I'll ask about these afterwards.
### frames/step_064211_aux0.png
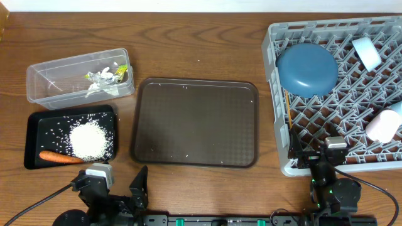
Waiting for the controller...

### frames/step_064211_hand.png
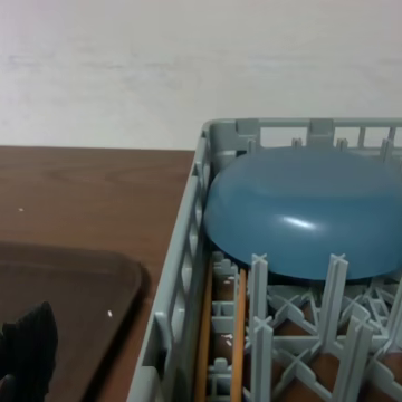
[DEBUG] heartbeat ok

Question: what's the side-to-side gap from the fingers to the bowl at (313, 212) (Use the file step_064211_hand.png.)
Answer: Probably 1.9 inches to the right.

